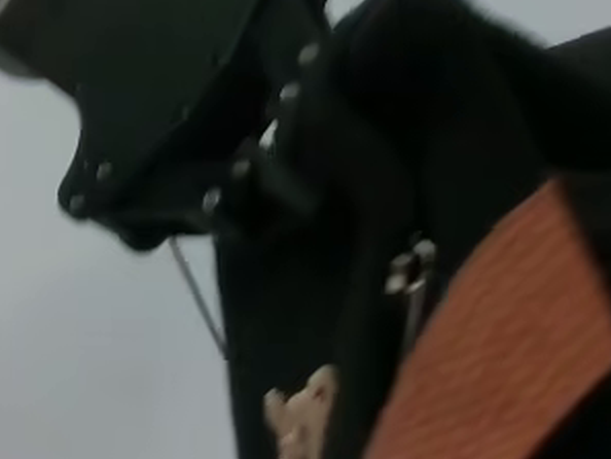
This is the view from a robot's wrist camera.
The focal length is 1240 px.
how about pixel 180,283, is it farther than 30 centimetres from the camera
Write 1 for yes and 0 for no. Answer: 1
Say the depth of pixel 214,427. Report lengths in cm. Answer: Approx. 84.5 centimetres
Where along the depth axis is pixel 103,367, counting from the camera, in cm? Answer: Approx. 82.3 centimetres
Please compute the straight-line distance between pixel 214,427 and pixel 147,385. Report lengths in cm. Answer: Approx. 5.4 centimetres
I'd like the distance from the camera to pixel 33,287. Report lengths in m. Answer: Approx. 0.806 metres
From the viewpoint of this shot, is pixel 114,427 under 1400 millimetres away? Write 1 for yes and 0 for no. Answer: 1
